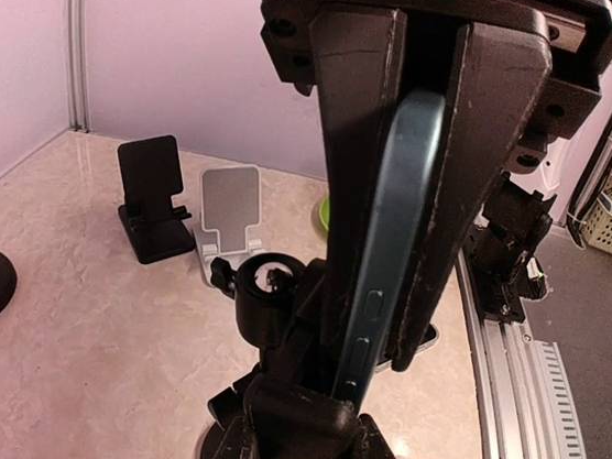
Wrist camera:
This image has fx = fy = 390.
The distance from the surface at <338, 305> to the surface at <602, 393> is 48.7 cm.
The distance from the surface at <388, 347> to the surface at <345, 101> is 5.2 cm.
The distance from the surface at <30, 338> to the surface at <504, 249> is 55.0 cm.
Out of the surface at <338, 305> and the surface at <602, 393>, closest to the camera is the surface at <338, 305>.
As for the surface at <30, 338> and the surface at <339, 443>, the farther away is the surface at <30, 338>.
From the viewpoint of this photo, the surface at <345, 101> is 7.6 cm away.
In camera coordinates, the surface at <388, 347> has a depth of 7.9 cm.
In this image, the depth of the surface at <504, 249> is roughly 45.5 cm.
